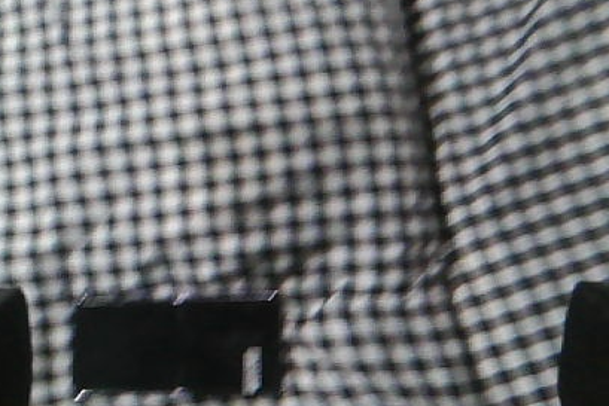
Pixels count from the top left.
Quick check: width of the phone (centimetres)?
6.5 centimetres
how long is the thing, the phone
(Unit: centimetres)
16.4 centimetres
Depth reading at the phone (centimetres)?
56.5 centimetres
